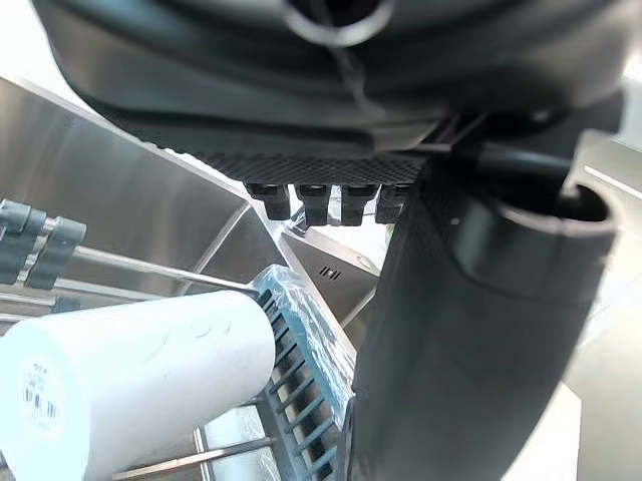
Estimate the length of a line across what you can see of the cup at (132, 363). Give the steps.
Physical span: about 6.7 cm
Opposite edges: (124, 305), (145, 458)
Apparent span = sqrt((145 - 124)^2 + (458 - 305)^2) = 154 px
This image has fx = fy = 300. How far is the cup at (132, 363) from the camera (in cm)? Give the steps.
Distance from the camera = focal length * physical span / apparent span = 300 * 6.7 / 154 = 13.1 cm
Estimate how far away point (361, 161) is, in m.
0.07
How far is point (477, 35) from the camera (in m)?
0.04
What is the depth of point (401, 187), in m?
0.09
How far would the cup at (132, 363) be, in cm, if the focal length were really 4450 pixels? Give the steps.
Distance from the camera = focal length * physical span / apparent span = 4450 * 6.7 / 154 = 193.6 cm
